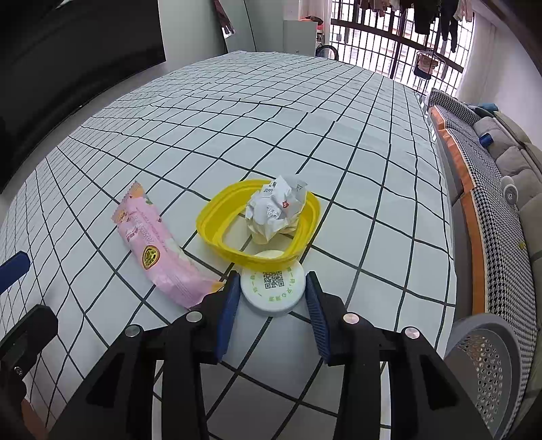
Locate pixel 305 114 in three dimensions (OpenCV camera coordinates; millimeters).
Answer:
(45, -161, 251)

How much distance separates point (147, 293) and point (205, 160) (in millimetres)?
135

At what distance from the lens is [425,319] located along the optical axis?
104 mm

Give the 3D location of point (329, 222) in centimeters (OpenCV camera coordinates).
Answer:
(4.2, -0.6, 15.0)

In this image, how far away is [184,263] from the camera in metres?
0.116

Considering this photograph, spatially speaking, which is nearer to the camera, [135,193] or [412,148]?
[135,193]

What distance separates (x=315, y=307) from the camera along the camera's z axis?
9.1 centimetres

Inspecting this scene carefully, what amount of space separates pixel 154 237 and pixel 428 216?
224 mm

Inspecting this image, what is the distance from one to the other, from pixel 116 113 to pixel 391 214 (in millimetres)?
560

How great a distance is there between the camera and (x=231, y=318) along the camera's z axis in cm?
9.3

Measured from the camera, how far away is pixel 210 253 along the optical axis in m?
0.136

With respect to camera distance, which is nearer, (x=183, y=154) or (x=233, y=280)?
(x=233, y=280)

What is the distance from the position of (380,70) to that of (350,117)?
358.5 centimetres

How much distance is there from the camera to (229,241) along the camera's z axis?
0.461ft

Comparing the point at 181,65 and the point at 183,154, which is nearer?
the point at 183,154

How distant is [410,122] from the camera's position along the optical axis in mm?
277

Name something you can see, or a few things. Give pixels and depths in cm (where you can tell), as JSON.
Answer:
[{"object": "sofa", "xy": [491, 162]}, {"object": "yellow bowl", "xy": [217, 217], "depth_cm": 13.7}, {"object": "grey perforated basket", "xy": [484, 349]}, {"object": "white round lid", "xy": [272, 287], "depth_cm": 11.0}, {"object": "checked tablecloth", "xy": [355, 189], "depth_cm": 16.9}, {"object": "pink snack wrapper", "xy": [159, 250], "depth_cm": 11.4}]

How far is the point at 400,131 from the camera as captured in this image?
24.5 centimetres
